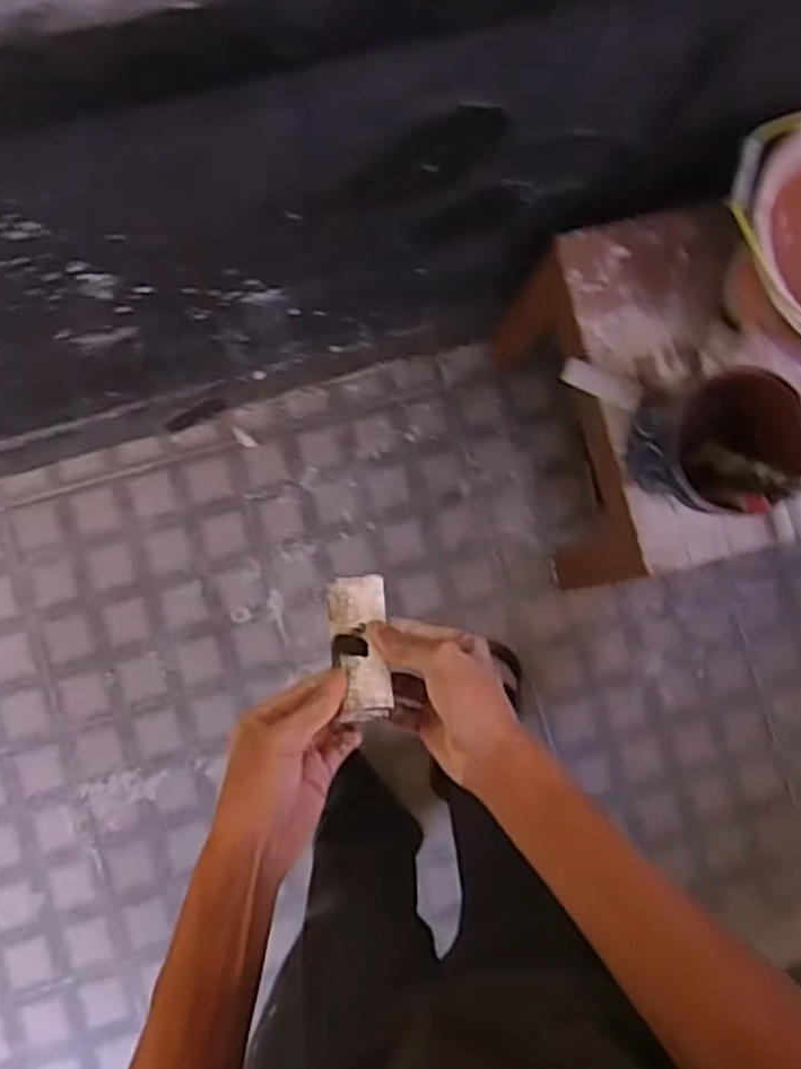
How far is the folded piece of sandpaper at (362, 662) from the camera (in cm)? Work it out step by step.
Endpoints: (354, 576), (367, 722)
Physical size ≈ 10.0 cm
Size in the image = √((367 − 354)² + (722 − 576)²) = 147 px
Focal length ≈ 790 px
Distance from the camera = focal length × physical size / size in the image = 790 × 10.0 / 147 = 53.7 cm
